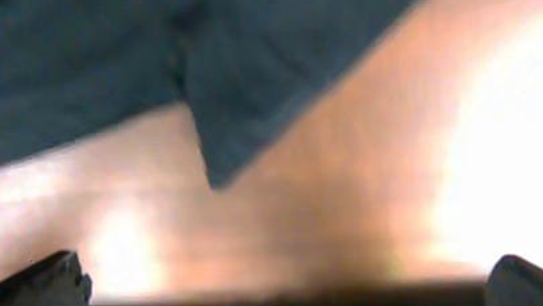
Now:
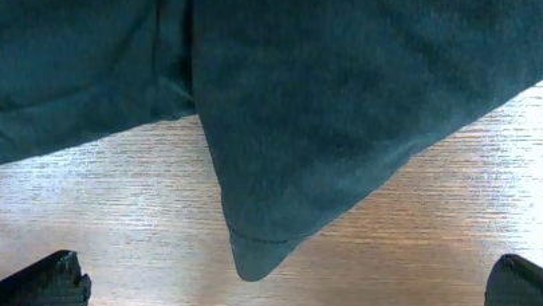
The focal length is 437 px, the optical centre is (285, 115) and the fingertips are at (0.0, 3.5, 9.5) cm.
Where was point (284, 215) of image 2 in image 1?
[232, 149]
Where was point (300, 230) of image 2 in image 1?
[242, 161]
